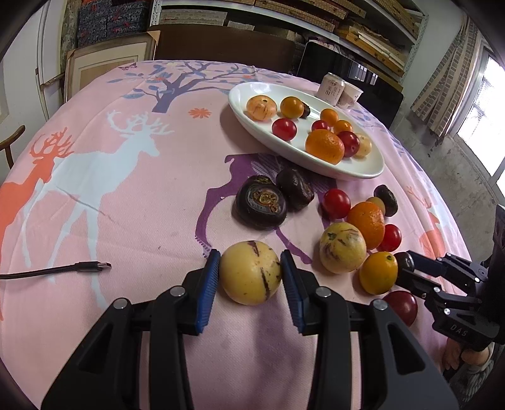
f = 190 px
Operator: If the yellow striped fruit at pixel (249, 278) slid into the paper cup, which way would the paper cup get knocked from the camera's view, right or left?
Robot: right
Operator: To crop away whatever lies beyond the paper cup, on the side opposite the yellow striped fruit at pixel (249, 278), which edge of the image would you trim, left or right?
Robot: right
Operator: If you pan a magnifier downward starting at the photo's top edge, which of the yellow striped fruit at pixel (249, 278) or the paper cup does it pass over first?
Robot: the paper cup
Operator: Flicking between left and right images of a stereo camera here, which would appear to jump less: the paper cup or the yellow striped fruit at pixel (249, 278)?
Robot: the paper cup
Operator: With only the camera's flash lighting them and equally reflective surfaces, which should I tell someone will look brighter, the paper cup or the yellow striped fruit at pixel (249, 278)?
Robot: the yellow striped fruit
